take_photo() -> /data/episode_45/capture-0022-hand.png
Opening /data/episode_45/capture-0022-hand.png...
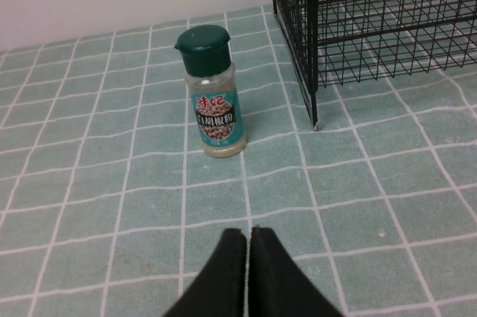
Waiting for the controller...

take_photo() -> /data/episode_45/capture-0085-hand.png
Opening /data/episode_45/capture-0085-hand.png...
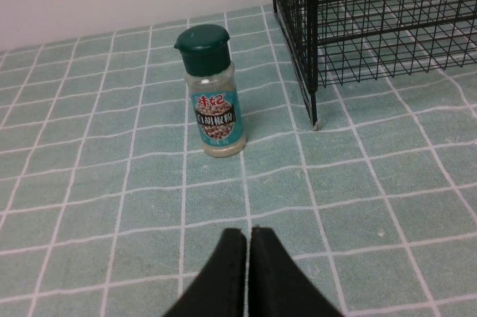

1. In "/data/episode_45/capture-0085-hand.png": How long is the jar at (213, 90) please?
10.4 centimetres
